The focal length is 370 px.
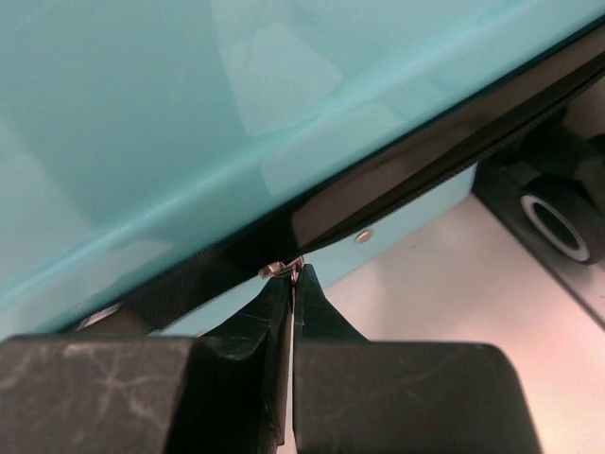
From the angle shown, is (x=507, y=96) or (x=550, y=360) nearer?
(x=507, y=96)

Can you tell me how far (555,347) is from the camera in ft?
0.607

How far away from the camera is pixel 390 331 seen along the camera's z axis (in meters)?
0.208

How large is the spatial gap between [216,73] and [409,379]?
69 millimetres

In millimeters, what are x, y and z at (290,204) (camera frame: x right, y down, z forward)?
(-6, -5, 103)

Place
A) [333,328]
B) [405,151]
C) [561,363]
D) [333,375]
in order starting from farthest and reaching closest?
1. [561,363]
2. [405,151]
3. [333,328]
4. [333,375]

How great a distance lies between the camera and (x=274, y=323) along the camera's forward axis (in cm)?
8.6

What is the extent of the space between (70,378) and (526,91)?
123mm

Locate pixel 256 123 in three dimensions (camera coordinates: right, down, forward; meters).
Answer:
(-0.012, -0.023, 0.085)

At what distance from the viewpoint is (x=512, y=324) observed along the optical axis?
194 mm

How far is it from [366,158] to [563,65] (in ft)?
0.209

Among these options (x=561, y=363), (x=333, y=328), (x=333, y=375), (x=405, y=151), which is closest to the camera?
(x=333, y=375)

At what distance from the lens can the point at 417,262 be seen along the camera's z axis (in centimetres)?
22.2

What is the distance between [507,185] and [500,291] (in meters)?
0.063

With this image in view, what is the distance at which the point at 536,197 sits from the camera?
0.195 m

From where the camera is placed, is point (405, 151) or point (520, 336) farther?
point (520, 336)

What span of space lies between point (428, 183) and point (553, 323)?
134 mm

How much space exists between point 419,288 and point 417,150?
0.420ft

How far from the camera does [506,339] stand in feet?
0.630

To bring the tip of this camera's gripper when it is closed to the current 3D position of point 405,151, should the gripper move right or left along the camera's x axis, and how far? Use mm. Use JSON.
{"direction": "right", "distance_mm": 32}

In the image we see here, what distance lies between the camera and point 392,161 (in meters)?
0.105

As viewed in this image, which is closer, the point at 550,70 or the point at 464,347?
the point at 464,347

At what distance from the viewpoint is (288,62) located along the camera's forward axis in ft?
0.264

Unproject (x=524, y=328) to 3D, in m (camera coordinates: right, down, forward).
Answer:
(0.112, 0.055, 0.192)

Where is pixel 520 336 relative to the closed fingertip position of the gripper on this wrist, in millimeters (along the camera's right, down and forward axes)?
(115, 39, 42)

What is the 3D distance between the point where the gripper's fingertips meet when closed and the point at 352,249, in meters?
0.063

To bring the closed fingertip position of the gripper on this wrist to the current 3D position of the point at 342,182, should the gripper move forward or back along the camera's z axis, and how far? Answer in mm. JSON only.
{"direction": "back", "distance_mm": 45}
